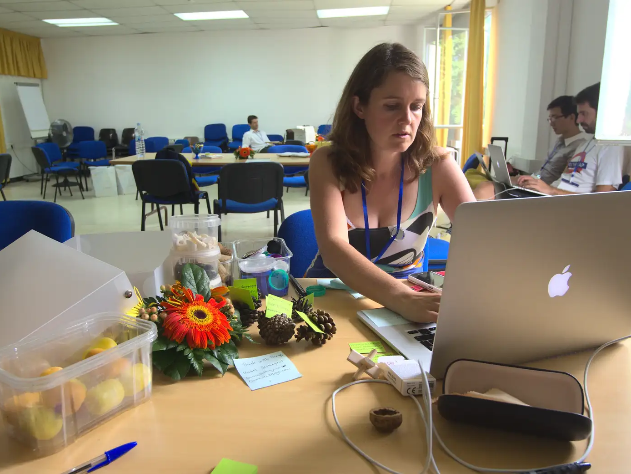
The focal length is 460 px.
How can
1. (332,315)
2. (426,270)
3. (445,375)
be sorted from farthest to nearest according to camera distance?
(426,270) → (332,315) → (445,375)

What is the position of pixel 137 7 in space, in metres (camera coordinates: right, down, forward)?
(-2.73, -3.50, 6.89)

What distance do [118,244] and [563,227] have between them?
934 millimetres

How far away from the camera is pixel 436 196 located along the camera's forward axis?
57.6 inches

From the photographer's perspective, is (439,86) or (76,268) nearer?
(76,268)

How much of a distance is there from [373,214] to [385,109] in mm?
339

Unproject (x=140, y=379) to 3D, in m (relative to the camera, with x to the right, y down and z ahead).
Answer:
(-0.28, 0.23, 0.73)

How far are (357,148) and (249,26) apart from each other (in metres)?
8.11

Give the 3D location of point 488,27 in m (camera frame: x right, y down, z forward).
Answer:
(2.52, -3.05, 6.71)

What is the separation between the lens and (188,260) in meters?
1.06

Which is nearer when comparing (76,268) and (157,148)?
(76,268)

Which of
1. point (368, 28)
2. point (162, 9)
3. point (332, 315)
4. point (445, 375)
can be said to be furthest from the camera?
point (368, 28)

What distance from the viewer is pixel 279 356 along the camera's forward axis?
89 cm

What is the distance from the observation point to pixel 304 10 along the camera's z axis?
735 cm

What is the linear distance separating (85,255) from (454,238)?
657 mm

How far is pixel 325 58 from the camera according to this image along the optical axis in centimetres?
891

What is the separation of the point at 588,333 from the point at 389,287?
395mm

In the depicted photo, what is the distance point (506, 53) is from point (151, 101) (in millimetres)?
6799

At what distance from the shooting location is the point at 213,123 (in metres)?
9.26

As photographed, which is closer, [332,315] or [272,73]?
[332,315]

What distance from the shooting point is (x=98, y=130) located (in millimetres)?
9470

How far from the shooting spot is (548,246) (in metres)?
0.72

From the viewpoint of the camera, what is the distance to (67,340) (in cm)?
72
